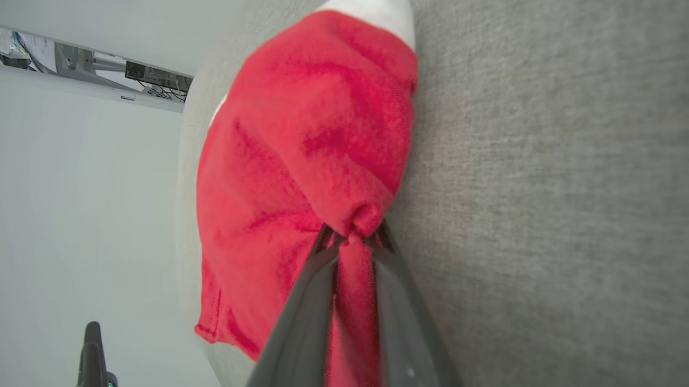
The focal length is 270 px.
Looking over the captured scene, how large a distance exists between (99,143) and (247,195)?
965mm

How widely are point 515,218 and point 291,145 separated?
0.074 m

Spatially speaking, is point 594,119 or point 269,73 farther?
point 269,73

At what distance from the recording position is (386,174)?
3.72 inches

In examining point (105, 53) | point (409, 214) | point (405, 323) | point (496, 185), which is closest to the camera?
point (405, 323)

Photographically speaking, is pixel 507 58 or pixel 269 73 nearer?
pixel 507 58

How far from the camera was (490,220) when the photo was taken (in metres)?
0.083

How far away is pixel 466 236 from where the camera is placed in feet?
0.288

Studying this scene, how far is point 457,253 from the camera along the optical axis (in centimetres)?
9.0

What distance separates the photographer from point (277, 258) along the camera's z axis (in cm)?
11.5

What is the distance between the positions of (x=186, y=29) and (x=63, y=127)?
1.483ft

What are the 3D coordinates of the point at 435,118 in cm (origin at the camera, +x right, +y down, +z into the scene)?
(3.4, -2.8, 10.0)

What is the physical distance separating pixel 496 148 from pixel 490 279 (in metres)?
0.041

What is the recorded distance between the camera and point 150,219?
863mm

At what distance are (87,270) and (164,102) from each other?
1.864ft

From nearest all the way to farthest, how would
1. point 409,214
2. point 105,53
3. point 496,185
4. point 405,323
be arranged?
point 405,323
point 496,185
point 409,214
point 105,53

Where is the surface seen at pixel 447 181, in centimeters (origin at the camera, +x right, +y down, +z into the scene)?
(3.7, -0.4, 9.4)

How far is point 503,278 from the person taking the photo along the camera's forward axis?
0.259 ft

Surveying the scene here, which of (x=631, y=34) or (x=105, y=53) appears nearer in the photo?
(x=631, y=34)

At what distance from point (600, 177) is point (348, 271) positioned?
0.070 metres

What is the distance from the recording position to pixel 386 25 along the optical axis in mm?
95

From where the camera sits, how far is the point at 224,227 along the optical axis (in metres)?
0.141

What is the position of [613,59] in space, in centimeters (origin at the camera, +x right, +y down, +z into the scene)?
(7.0, -3.5, 6.5)
